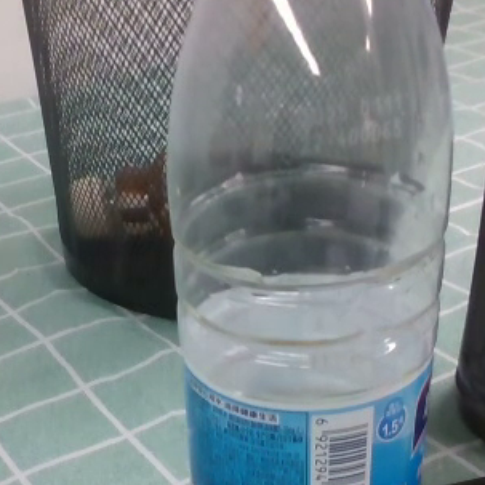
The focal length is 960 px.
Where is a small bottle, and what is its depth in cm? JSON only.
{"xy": [311, 143], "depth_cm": 19.9}
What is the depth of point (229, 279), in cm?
21.1
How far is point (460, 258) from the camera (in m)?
0.48
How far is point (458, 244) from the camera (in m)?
0.49
